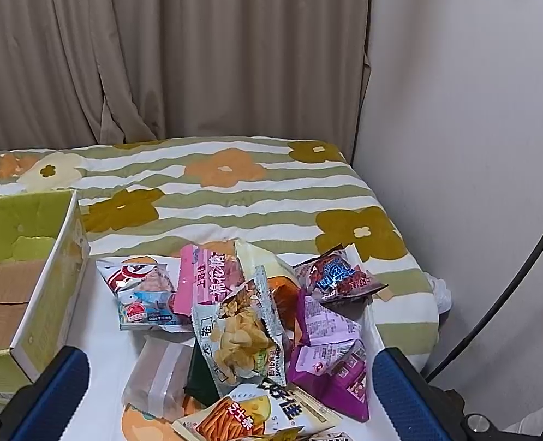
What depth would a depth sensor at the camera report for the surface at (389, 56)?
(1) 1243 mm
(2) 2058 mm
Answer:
1
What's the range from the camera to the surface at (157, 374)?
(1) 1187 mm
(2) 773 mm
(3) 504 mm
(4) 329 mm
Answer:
4
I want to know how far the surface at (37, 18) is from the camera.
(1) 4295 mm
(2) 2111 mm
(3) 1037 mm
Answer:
3
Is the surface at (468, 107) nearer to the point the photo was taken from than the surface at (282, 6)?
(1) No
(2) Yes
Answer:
2
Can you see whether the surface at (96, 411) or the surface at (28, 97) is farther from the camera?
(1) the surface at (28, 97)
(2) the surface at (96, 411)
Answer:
1
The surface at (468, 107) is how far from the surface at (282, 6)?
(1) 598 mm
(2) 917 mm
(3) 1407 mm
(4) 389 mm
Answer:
2
